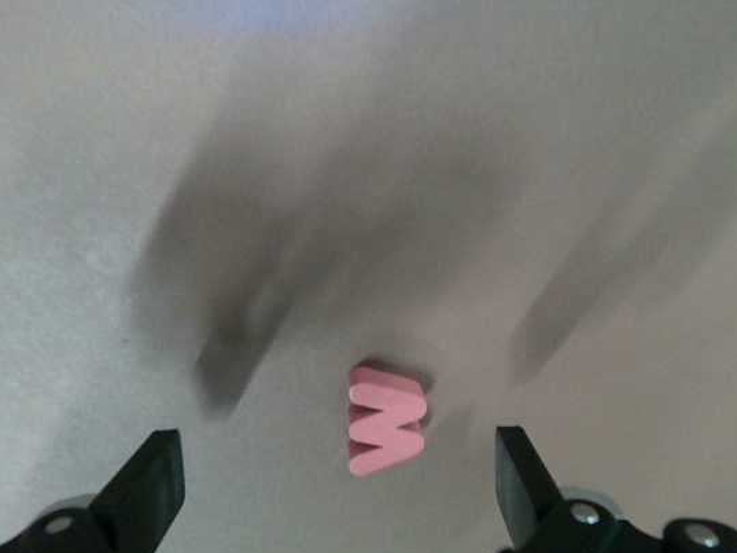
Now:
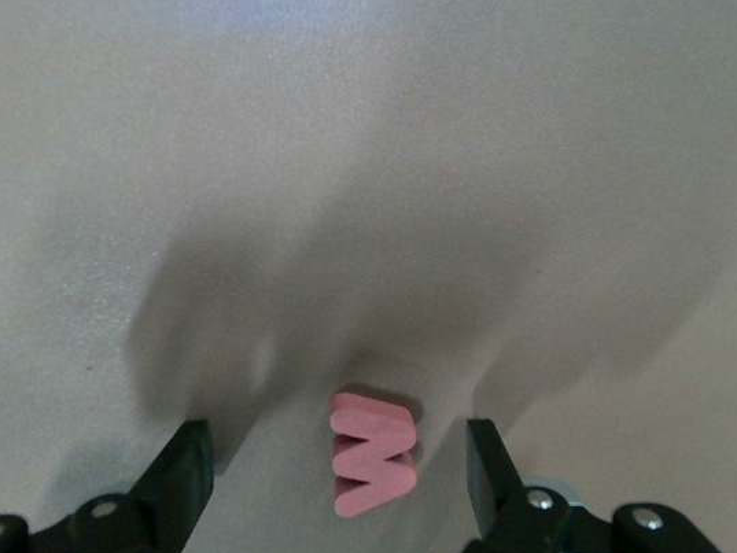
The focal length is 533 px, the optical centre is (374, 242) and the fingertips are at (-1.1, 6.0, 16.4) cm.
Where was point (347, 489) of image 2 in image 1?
[361, 451]
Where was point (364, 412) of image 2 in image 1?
[380, 386]
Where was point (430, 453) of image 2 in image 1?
[438, 418]
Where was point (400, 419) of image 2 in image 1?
[412, 392]
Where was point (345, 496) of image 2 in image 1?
[358, 457]
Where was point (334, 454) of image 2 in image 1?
[349, 421]
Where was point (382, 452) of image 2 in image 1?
[394, 421]
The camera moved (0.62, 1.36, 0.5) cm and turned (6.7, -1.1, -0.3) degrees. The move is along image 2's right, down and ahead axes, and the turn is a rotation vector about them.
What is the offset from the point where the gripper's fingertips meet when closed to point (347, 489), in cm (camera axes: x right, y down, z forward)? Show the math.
In image 1: (361, 451)
Lens distortion: small
Corrected for the turn = (361, 451) rotated by (-6.7, 1.1, 0.3) degrees = (369, 527)
Disparity in y = 527 − 489 = 38 px
Pixels from centre = 527 − 242 = 285 px
Depth = (focal length × move down − pixels from centre × move ahead) ÷ disparity = (533 × 1.36 − 285 × 0.5) ÷ 38 = (724.88 − 142.5) ÷ 38 = 582.38 ÷ 38 = 15.3 cm
Right of the camera = (x − centre x) × depth ÷ focal length = (347 − 374) × 15.3 ÷ 533 = -0.8 cm
Down from the camera = (y − centre y) × depth ÷ focal length = (489 − 242) × 15.3 ÷ 533 = 7.1 cm
From the fingertips = (right, down, depth) − fingertips = (-0.8, 7.1, 15.3) − (-1.1, 6.0, 16.4) = (0.3, 1.1, -1.1) cm
If I closed now, would that point be between the fingertips? maybe
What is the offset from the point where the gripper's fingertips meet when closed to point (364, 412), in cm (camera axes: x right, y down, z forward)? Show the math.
In image 1: (380, 386)
Lens distortion: small
Corrected for the turn = (380, 386) rotated by (-6.7, 1.1, 0.3) degrees = (390, 456)
Disparity in y = 456 − 412 = 44 px
Pixels from centre = 456 − 242 = 214 px
Depth = (focal length × move down − pixels from centre × move ahead) ÷ disparity = (533 × 1.36 − 214 × 0.5) ÷ 44 = (724.88 − 107) ÷ 44 = 617.88 ÷ 44 = 14.0 cm
Right of the camera = (x − centre x) × depth ÷ focal length = (364 − 374) × 14.0 ÷ 533 = -0.3 cm
Down from the camera = (y − centre y) × depth ÷ focal length = (412 − 242) × 14.0 ÷ 533 = 4.5 cm
From the fingertips = (right, down, depth) − fingertips = (-0.3, 4.5, 14.0) − (-1.1, 6.0, 16.4) = (0.8, -1.5, -2.4) cm
If I closed now, would that point be between the fingertips? maybe
